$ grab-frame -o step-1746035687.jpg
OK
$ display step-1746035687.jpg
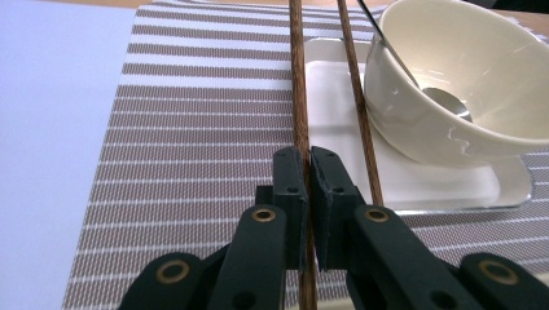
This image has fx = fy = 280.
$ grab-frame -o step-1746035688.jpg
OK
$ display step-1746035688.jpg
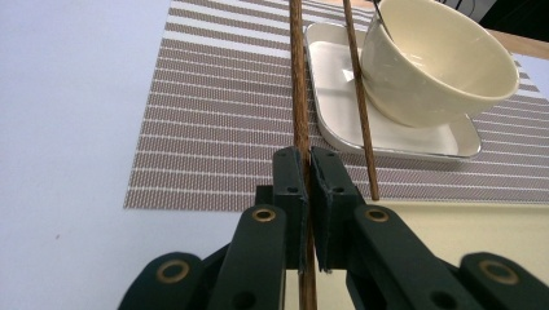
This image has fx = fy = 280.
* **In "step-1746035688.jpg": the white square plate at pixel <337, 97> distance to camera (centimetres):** 24.8
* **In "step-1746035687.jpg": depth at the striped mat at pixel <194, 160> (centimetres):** 17.4
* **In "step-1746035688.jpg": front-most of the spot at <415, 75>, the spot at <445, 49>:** spot at <415, 75>
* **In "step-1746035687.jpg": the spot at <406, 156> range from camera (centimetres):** 19.7
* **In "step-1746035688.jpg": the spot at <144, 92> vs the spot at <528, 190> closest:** spot at <144, 92>
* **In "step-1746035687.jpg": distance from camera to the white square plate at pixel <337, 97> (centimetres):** 21.9
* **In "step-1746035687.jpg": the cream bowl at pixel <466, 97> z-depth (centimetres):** 21.2
